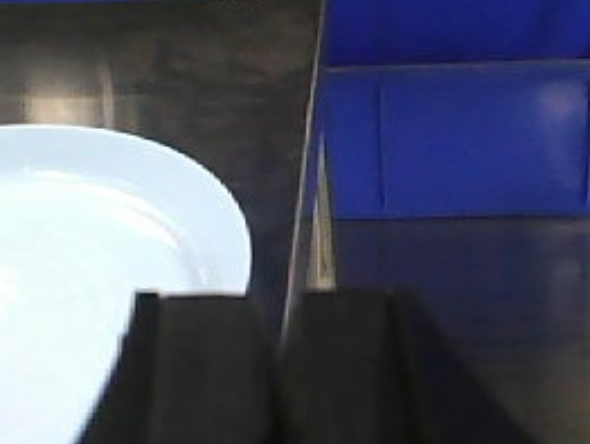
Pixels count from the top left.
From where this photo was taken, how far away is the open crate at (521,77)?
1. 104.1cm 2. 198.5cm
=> 1.
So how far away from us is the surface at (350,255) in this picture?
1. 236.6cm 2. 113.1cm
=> 2.
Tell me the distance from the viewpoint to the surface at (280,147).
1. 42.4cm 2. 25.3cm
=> 1.
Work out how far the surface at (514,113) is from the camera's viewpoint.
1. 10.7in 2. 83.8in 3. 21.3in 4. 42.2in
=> 4.
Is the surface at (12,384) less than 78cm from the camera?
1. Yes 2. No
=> 1.
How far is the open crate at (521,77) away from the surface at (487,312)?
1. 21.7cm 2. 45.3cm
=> 1.
